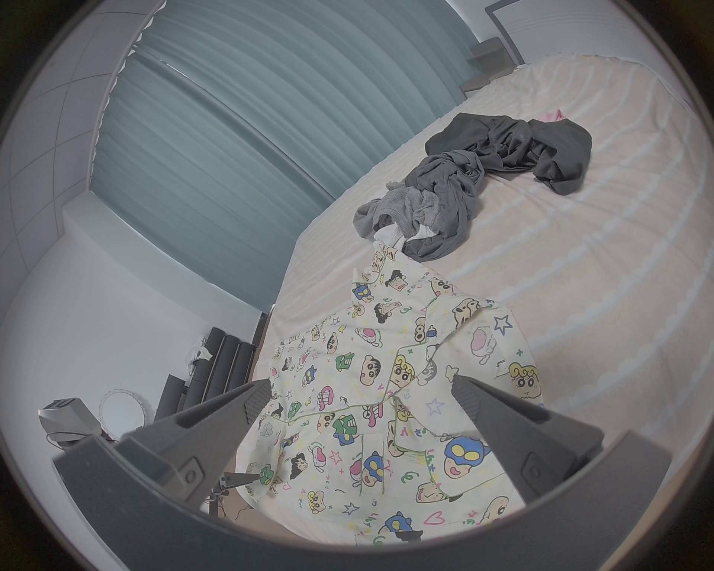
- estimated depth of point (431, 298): 29.3cm
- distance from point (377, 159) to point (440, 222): 121.5cm
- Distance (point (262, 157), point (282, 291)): 103.4cm
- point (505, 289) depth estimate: 22.8cm
